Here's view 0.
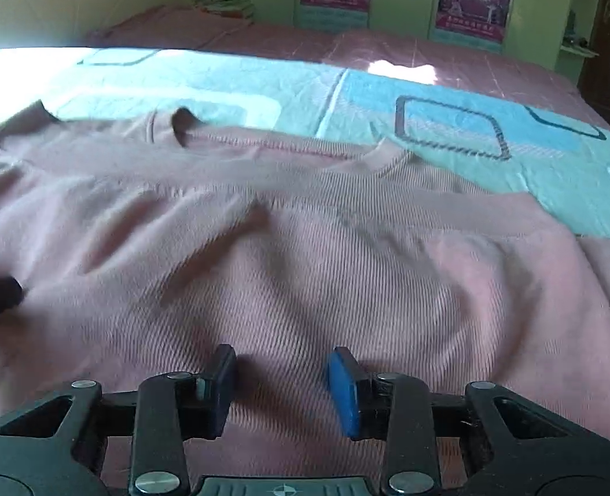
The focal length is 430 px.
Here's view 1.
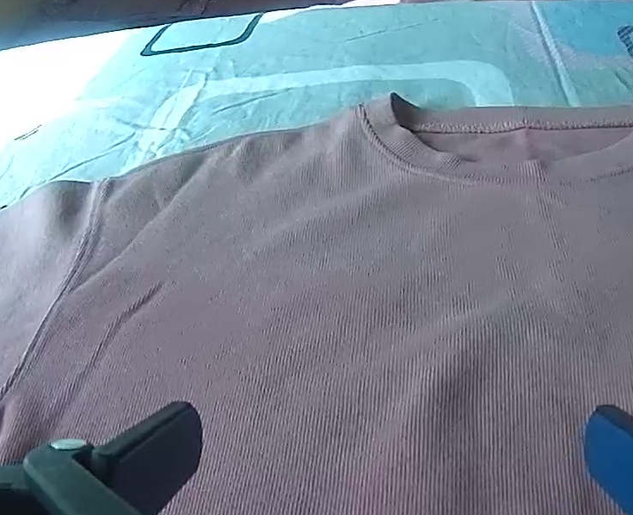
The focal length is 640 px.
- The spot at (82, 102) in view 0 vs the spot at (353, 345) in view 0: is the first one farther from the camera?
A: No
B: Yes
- B
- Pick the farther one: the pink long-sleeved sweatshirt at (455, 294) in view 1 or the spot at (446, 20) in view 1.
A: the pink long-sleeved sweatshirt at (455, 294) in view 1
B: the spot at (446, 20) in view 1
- B
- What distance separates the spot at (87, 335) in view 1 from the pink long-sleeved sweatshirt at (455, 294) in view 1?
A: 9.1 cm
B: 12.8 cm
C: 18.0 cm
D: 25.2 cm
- C
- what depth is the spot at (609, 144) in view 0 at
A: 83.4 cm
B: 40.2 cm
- B
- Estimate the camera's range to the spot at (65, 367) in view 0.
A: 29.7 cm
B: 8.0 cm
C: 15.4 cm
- C
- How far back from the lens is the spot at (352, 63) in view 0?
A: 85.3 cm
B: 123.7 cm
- B
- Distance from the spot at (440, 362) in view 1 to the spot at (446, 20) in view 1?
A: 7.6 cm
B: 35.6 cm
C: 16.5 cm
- B
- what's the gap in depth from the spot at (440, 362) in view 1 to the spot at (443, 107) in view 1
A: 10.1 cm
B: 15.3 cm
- B
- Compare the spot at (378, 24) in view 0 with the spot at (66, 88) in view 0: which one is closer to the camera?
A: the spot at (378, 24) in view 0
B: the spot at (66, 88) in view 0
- B
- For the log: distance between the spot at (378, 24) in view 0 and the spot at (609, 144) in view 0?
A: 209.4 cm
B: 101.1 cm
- A
